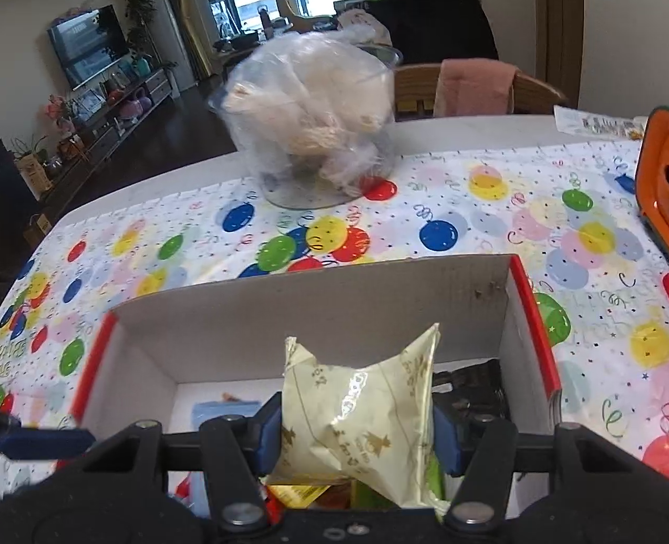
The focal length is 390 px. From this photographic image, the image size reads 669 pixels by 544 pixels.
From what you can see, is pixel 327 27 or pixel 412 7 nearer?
pixel 412 7

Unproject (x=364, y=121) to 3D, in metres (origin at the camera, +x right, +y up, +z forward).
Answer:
(0.032, 0.168, 0.414)

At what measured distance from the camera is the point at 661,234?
29.4cm

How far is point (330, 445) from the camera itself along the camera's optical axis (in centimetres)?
11.2

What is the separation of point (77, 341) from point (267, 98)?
14.04 inches

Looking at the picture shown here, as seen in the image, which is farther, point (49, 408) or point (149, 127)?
point (149, 127)

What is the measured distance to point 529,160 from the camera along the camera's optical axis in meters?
0.45

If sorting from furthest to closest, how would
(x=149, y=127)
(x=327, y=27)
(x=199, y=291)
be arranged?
(x=149, y=127) > (x=327, y=27) > (x=199, y=291)

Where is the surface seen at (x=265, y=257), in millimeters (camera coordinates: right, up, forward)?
(-75, 16, 420)

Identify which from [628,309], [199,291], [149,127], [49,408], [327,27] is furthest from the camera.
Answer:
[149,127]

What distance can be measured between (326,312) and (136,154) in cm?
333.9

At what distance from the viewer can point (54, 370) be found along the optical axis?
38.0 cm

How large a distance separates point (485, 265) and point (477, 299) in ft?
0.10

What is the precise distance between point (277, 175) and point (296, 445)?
398mm

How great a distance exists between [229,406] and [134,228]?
0.43 meters

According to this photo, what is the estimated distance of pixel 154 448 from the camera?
0.07 metres

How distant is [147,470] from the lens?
0.203ft

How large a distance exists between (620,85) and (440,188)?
0.72 m

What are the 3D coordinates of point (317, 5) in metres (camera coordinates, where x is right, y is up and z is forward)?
(-0.256, 3.204, 3.906)

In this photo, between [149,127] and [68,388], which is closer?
[68,388]

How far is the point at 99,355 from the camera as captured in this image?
0.23m

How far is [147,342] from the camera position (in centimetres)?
28.1

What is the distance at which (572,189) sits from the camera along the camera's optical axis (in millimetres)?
396
